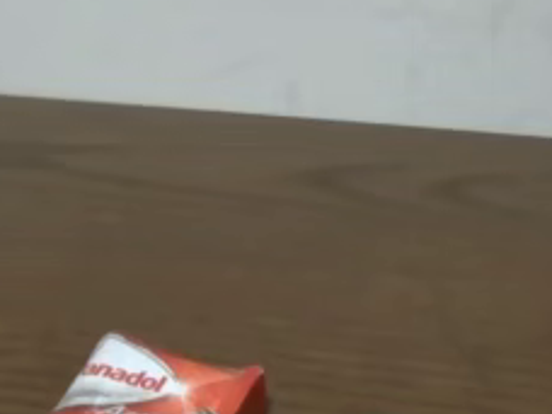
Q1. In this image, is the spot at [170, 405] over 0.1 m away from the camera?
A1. yes

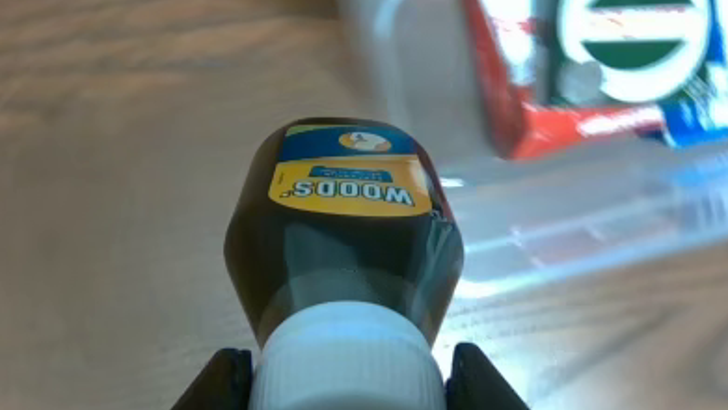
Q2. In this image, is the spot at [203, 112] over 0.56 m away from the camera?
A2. no

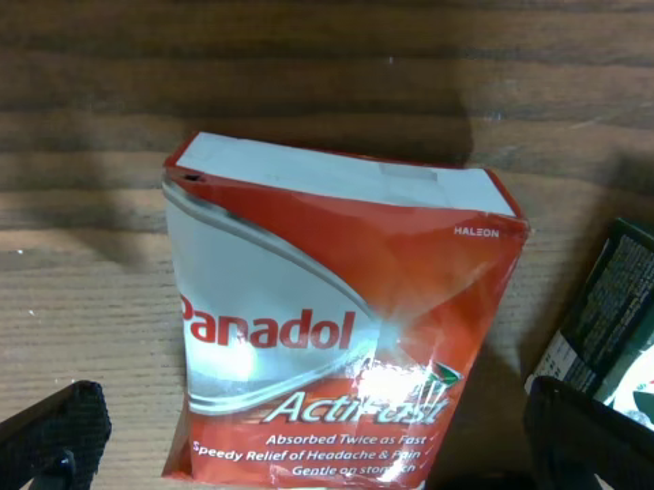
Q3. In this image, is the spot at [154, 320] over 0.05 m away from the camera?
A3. yes

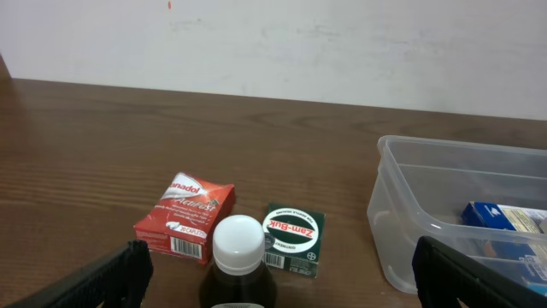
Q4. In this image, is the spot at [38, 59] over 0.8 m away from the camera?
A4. no

